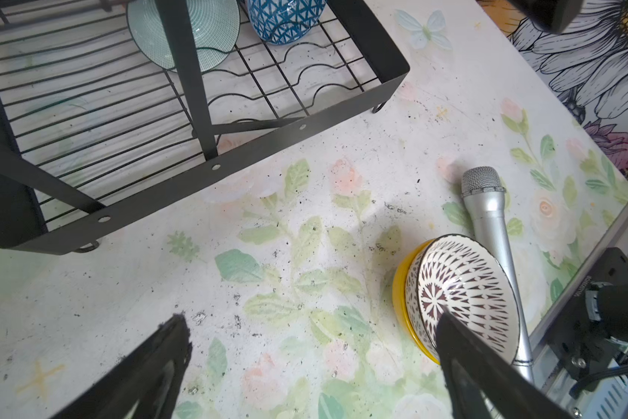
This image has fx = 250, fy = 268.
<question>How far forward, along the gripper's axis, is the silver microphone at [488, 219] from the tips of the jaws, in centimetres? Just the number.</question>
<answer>19.9</answer>
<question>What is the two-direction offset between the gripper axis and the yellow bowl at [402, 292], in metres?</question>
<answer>right 0.086, down 0.104</answer>
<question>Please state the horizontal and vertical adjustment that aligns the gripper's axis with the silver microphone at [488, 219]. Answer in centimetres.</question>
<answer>right 22.1, down 8.7</answer>
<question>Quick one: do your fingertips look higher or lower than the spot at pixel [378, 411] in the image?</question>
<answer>higher</answer>
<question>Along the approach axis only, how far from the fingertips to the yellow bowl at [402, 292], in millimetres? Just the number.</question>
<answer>109</answer>
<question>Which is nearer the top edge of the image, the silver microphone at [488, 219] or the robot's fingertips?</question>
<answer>the silver microphone at [488, 219]</answer>
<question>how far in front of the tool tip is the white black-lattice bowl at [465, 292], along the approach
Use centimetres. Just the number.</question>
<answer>13.1</answer>
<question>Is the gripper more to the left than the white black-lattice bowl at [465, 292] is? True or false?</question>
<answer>true</answer>
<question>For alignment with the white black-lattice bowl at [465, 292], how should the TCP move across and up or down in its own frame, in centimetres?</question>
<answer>right 16.7, down 13.0</answer>
